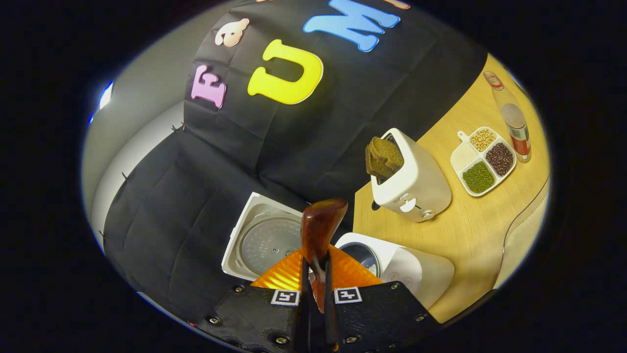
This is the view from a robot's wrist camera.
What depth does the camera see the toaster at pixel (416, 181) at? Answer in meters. about 0.242 meters
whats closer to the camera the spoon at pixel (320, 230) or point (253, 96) the spoon at pixel (320, 230)
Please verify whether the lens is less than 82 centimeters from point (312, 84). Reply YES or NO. YES
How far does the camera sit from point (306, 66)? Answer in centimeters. about 46.5 centimeters
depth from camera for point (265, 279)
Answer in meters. about 0.079 meters
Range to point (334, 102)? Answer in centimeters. about 56.4 centimeters
